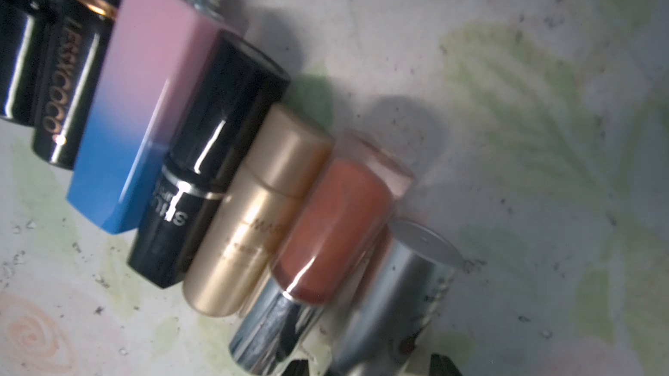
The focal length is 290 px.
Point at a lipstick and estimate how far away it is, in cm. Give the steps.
Location: (362, 181)
Edge pixels: (284, 240), (346, 279)
Apparent span = √((346 - 284)² + (279 - 240)²) = 73 px
Physical span ≈ 2.0 cm
Depth = focal length · physical span / apparent span = 290 · 2.0 / 73 = 7.9 cm
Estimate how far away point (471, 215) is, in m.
0.09
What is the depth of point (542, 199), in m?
0.08
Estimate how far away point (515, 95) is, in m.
0.08
